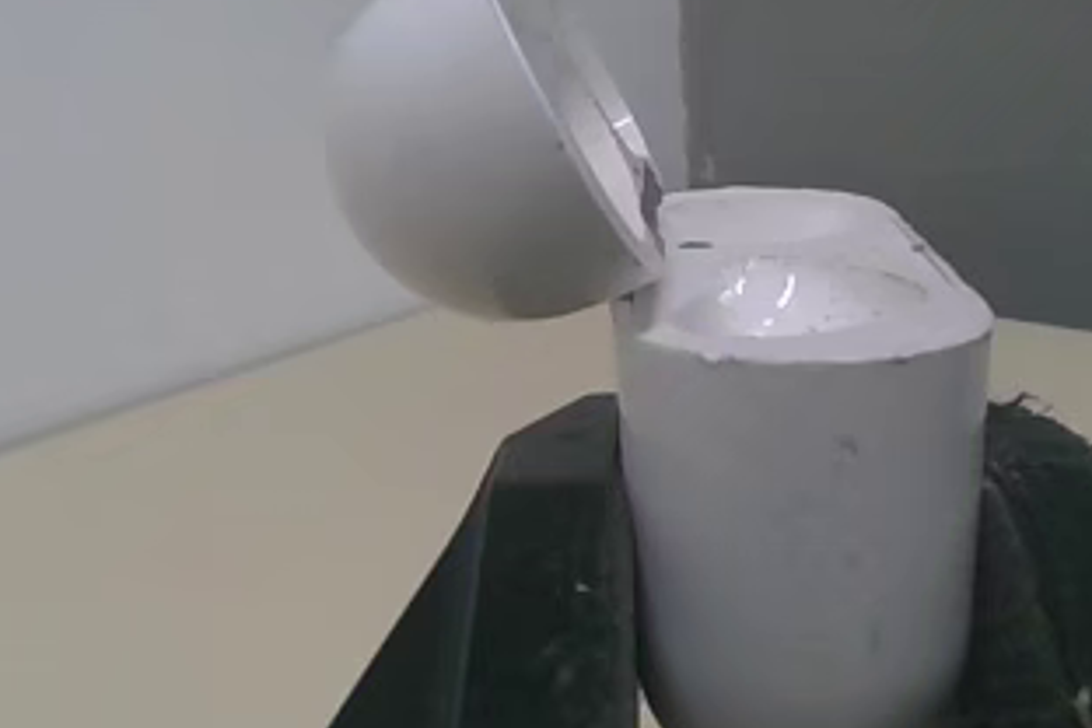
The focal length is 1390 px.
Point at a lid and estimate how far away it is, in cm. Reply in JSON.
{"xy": [488, 148], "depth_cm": 7.2}
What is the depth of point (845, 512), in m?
0.071
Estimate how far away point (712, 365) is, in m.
0.070
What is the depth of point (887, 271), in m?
0.077
